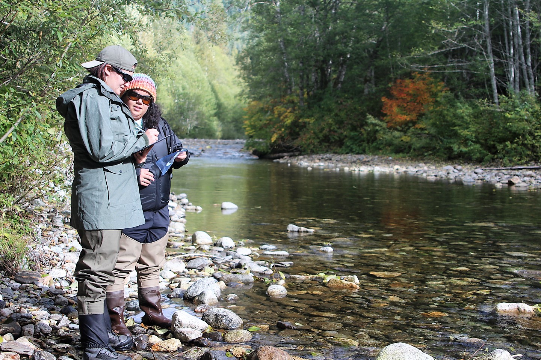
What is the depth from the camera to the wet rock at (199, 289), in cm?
433.6
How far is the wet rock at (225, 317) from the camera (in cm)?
359.0
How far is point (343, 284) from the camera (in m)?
4.703
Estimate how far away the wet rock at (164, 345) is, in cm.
318.8
